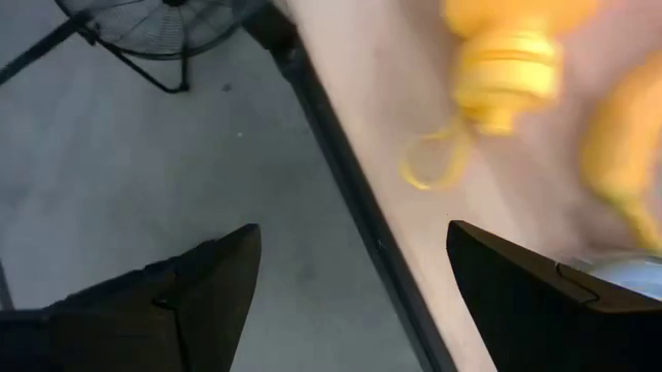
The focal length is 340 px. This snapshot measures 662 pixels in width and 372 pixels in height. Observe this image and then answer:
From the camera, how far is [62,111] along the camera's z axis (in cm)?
141.5

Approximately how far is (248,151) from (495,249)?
1.141 m

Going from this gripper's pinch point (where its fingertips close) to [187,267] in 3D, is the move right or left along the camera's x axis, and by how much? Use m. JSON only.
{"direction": "left", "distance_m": 0.042}

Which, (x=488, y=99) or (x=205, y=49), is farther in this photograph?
(x=205, y=49)

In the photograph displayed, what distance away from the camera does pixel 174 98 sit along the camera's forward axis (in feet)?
4.140

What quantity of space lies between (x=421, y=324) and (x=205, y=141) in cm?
115.2

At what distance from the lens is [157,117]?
1280mm

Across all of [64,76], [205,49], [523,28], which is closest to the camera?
[523,28]

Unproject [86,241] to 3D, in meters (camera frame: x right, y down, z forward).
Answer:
(-0.982, 0.236, 1.350)

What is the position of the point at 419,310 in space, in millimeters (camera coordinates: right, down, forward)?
(58, 82, 215)

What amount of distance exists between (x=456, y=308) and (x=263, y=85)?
3.568 feet

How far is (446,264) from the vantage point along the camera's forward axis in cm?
21.2

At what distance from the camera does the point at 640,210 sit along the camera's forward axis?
16.7 centimetres

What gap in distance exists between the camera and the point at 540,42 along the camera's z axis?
15.2 cm

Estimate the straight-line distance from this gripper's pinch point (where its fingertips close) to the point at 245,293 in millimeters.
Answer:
39

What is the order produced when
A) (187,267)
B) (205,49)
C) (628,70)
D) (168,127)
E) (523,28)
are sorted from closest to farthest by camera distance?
(187,267)
(523,28)
(628,70)
(205,49)
(168,127)

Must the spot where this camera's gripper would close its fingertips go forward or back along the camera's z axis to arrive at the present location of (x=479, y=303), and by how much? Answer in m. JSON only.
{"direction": "back", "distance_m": 0.021}

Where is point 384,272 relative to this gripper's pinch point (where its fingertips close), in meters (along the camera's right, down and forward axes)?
(0.026, 0.040, 0.113)

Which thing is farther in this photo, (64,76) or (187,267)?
(64,76)

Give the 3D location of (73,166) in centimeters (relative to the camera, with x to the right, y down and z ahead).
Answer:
(-105.9, -6.7, 138.5)

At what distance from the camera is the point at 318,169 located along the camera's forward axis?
43.48 inches

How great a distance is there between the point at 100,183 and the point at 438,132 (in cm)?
149.7

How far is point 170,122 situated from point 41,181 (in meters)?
0.694

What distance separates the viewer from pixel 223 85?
1.206m

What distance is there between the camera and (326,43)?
0.785ft

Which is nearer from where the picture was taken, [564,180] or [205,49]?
[564,180]

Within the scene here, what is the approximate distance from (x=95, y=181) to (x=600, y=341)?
5.348 ft
